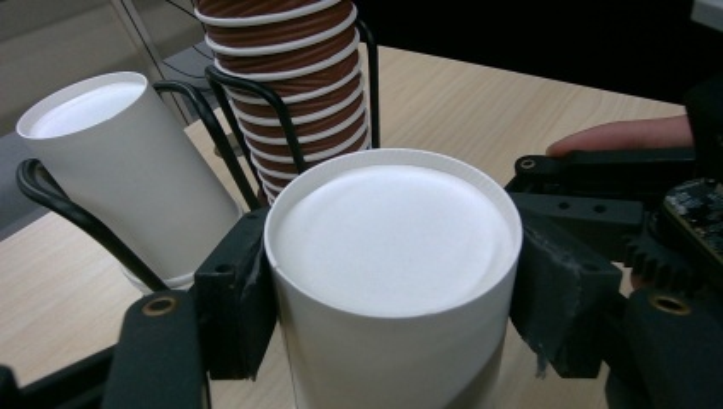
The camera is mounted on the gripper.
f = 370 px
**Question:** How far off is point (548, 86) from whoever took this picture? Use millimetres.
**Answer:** 382 mm

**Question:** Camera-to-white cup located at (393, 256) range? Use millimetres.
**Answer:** 77 mm

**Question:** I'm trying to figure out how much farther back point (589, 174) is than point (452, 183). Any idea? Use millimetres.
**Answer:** 39 mm

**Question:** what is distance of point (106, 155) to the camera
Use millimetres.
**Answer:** 149 mm

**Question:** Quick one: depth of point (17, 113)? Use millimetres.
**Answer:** 1153 mm

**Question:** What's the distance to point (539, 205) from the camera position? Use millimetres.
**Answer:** 132 mm

